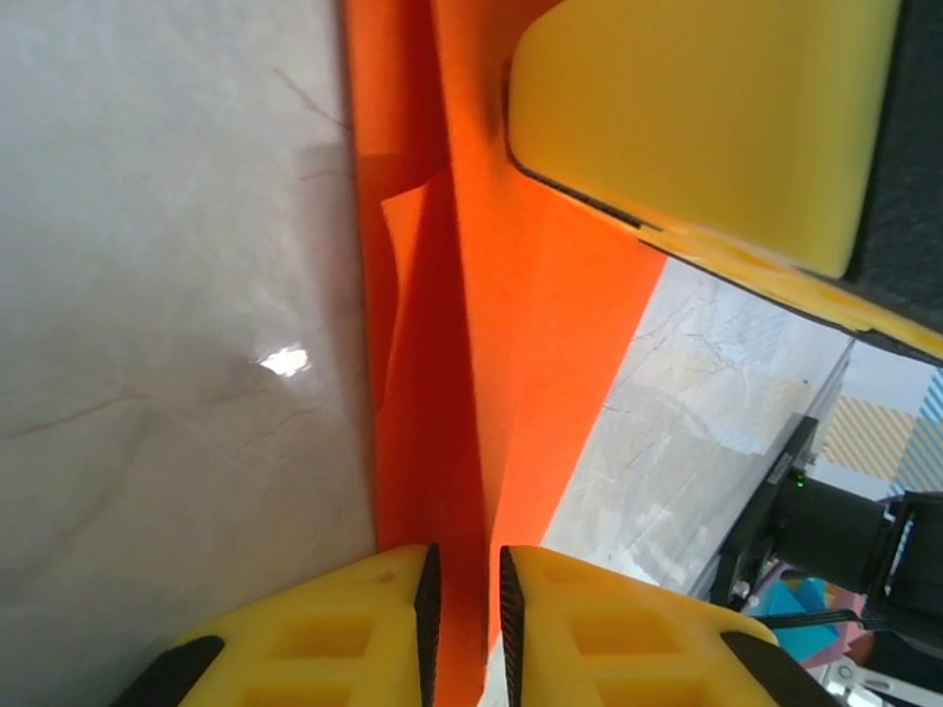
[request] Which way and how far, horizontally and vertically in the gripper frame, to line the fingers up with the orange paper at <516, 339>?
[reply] right by 0.008 m, up by 0.033 m
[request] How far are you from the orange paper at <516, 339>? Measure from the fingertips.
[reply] 0.039 m
